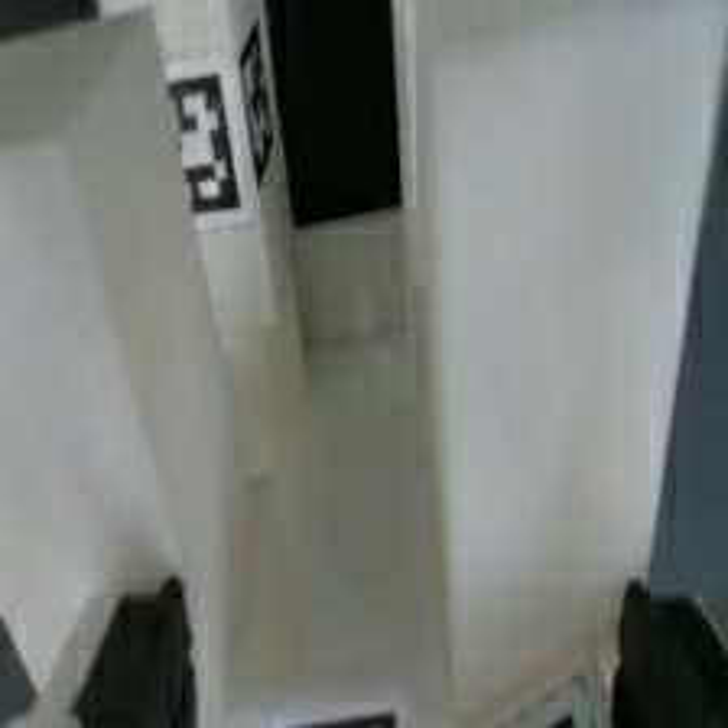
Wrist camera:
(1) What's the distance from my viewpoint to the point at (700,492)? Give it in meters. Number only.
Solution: 0.200
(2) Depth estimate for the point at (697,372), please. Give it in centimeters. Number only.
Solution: 18.8
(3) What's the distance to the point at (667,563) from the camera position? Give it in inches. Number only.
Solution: 8.1
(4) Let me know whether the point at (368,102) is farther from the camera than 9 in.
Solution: no
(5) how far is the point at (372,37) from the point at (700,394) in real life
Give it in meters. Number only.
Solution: 0.140
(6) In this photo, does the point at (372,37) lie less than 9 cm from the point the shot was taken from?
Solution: no
